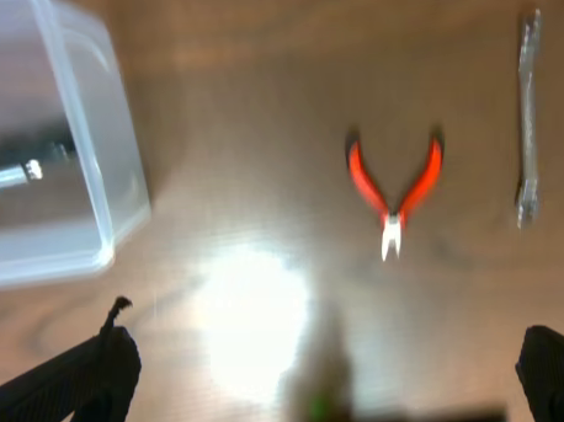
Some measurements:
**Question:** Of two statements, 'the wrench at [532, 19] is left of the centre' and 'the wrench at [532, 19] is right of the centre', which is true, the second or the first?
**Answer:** The second

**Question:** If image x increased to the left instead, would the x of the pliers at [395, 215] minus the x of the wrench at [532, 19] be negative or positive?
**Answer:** Positive

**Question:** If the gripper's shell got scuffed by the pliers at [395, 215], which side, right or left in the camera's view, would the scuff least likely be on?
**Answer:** Left

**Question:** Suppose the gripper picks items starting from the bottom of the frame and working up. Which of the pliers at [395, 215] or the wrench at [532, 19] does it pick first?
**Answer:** The pliers

